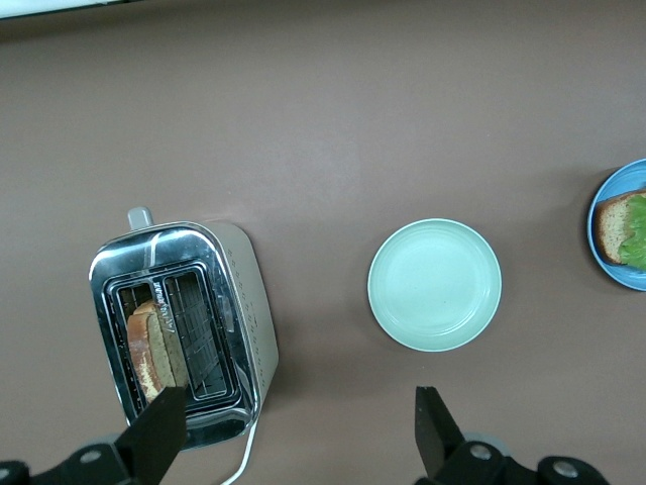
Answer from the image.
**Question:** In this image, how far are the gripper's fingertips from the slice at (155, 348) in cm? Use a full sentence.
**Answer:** The separation between the fingertips and the slice at (155, 348) measures 28.2 centimetres.

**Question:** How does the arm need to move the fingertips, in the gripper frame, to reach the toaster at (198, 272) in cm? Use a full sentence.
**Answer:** From the current fingertip position, the toaster at (198, 272) is reached by moving 12.7 centimetres left, 1.3 centimetres up and 25.5 centimetres forward.

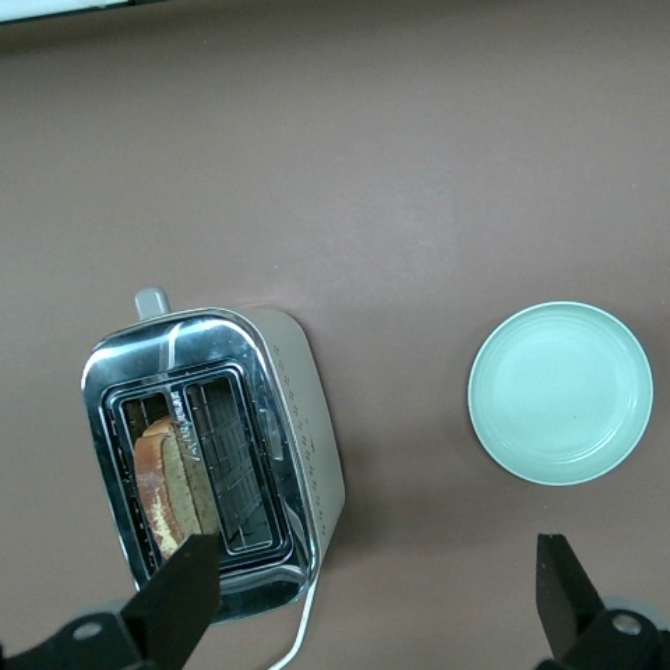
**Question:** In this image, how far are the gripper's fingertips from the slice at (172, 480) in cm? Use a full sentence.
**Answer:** The separation between the fingertips and the slice at (172, 480) measures 28.1 centimetres.

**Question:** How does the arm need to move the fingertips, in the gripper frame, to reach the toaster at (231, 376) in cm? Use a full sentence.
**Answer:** From the current fingertip position, the toaster at (231, 376) is reached by moving 13.1 centimetres left, 1.3 centimetres up and 25.6 centimetres forward.

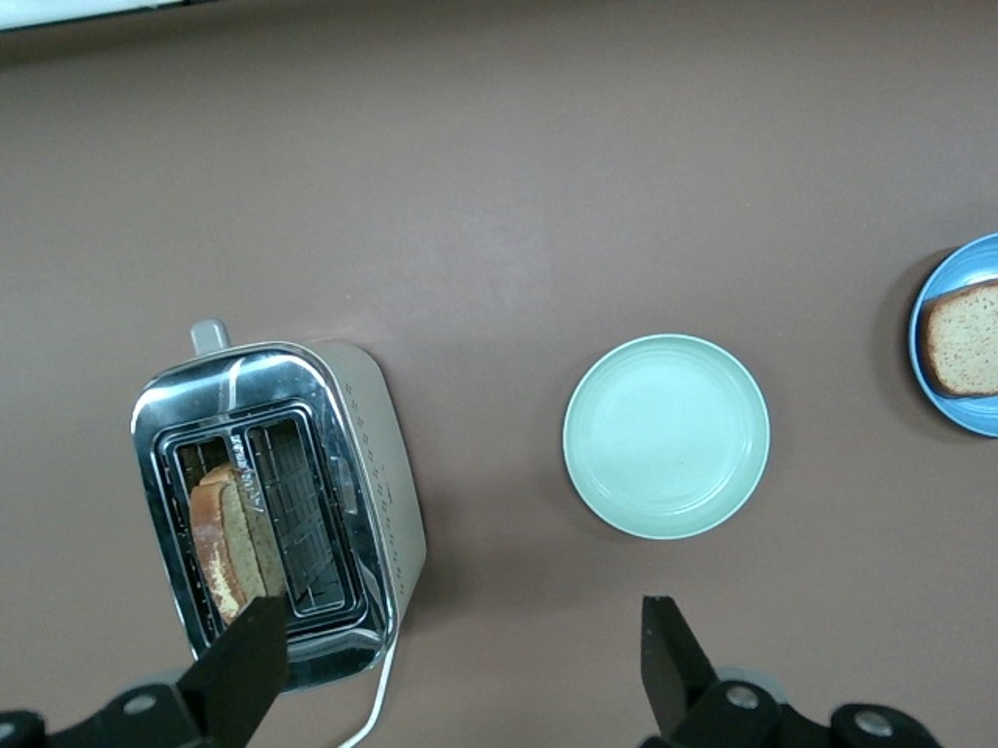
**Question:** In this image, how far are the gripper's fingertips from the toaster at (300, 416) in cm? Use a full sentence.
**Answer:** The separation between the fingertips and the toaster at (300, 416) measures 28.6 centimetres.

